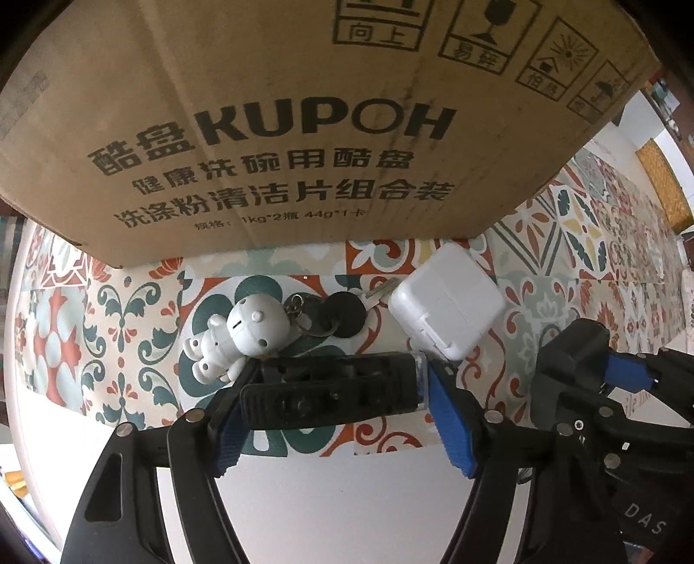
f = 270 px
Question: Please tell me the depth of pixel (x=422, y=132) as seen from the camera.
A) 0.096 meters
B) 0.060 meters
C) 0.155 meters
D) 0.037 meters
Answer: B)

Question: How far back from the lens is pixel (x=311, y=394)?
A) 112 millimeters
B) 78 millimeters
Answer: B)

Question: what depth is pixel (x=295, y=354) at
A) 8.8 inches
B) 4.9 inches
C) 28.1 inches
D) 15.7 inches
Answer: B)

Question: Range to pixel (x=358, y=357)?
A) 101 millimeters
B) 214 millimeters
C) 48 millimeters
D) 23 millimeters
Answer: A)

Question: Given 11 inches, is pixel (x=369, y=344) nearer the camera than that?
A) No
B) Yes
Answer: B)

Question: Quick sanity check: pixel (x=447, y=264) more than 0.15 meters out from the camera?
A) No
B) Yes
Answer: A)

